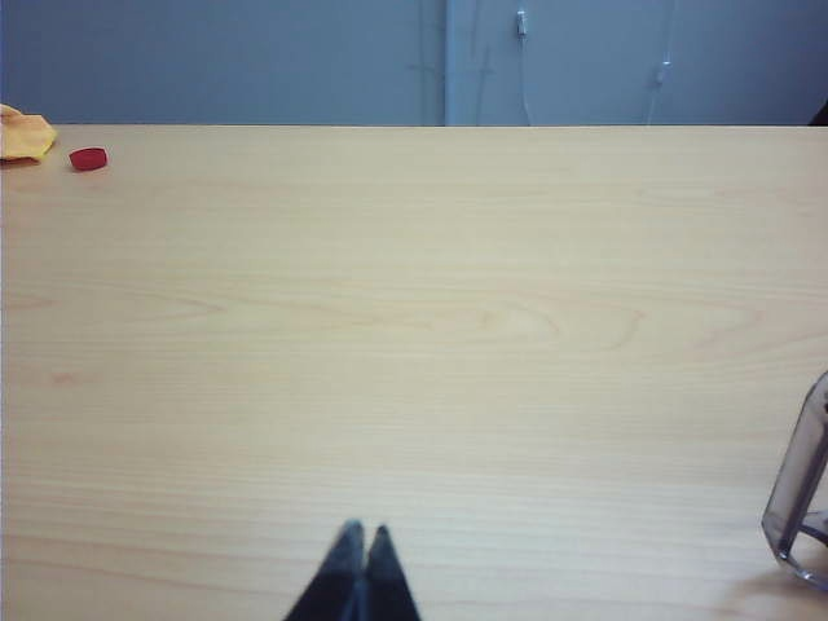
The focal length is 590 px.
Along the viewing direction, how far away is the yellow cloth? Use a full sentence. From the lens, the yellow cloth is about 61.1 cm away.
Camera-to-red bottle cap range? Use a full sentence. Seen from the camera, the red bottle cap lies at a depth of 58.4 cm.
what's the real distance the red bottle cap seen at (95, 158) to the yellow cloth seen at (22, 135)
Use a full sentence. The red bottle cap seen at (95, 158) and the yellow cloth seen at (22, 135) are 10.1 cm apart.
